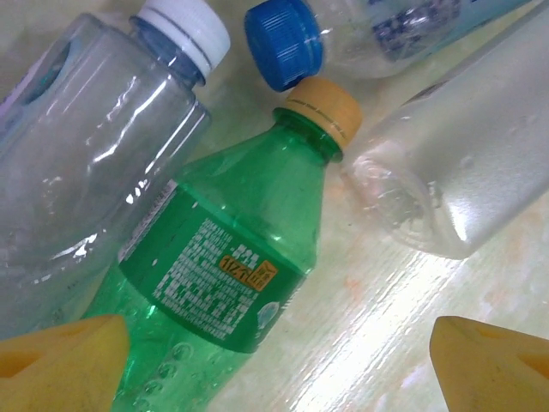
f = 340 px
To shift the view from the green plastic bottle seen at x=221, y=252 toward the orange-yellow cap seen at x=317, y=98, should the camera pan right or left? Right
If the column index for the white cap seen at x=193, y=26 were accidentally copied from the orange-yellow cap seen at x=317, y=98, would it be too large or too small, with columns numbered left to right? Too large
